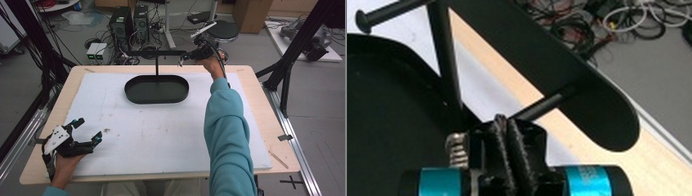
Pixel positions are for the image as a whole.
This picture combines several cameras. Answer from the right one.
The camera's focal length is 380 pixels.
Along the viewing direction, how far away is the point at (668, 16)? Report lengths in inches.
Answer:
54in
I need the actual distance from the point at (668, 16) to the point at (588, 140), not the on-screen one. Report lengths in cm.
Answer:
115cm
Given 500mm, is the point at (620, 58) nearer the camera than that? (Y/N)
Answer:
N
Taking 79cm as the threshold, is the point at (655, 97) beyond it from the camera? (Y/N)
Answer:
Y
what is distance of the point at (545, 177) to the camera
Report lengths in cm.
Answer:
8cm
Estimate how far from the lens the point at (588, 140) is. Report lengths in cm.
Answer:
33cm
